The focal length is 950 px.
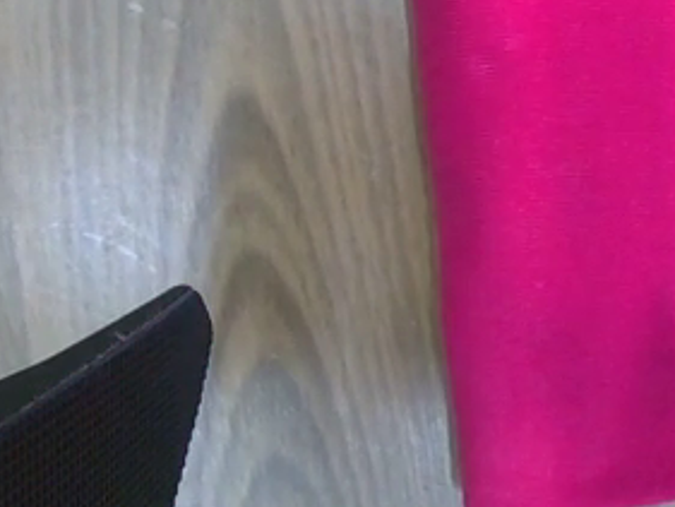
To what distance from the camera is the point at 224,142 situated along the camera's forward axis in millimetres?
178

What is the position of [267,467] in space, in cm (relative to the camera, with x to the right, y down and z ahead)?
(-1.3, 4.1, 19.1)

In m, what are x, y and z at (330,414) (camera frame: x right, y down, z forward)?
(-0.001, 0.031, 0.189)

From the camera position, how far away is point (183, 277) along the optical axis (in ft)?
0.603

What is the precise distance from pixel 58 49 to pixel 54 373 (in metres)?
0.080

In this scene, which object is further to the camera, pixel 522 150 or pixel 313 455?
pixel 313 455

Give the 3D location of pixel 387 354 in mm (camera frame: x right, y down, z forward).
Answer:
(10, 19, 186)

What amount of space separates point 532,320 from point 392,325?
28mm

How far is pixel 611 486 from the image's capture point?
18.0 cm

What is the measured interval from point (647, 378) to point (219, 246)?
8.4 centimetres

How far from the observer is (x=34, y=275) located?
0.607 ft

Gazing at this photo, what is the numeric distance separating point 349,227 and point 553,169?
1.58 inches

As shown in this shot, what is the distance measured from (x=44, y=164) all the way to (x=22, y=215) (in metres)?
0.010

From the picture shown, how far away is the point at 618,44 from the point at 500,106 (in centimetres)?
2.4

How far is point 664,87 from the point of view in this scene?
0.163 m

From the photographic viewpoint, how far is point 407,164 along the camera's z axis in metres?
0.177

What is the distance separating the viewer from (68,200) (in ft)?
0.596

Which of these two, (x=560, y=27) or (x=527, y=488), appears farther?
(x=527, y=488)

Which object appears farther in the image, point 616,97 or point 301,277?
point 301,277

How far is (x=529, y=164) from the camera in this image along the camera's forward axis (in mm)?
165

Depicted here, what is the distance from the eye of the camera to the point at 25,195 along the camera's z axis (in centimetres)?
18.2
